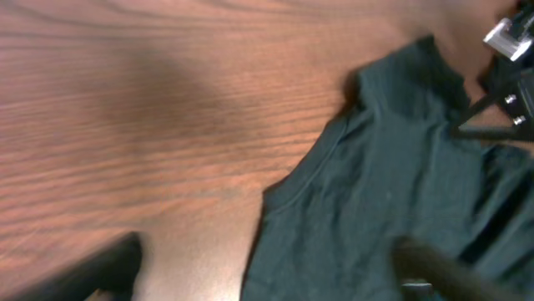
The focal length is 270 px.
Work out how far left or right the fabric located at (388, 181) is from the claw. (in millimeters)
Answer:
right by 150
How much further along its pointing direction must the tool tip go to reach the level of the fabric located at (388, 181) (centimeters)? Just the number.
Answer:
21.7
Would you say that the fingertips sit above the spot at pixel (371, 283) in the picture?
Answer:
yes
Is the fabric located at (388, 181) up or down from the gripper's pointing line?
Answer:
down
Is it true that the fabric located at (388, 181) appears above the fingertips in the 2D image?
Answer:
yes
